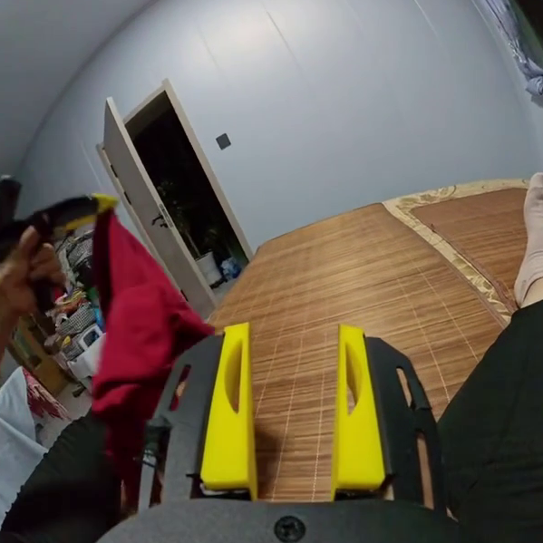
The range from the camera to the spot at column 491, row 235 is 70 cm.
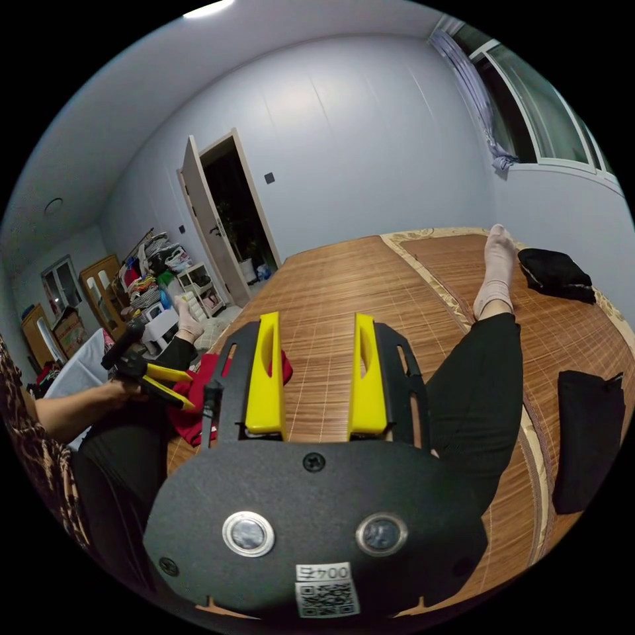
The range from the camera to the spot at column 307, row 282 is 105 cm.
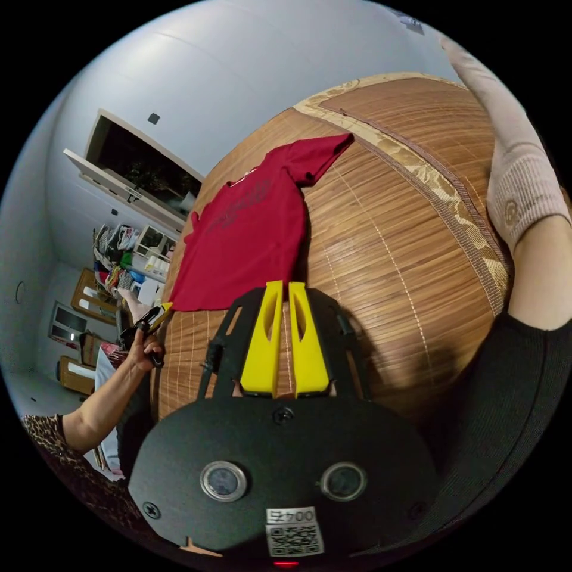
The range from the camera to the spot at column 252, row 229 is 34 cm.
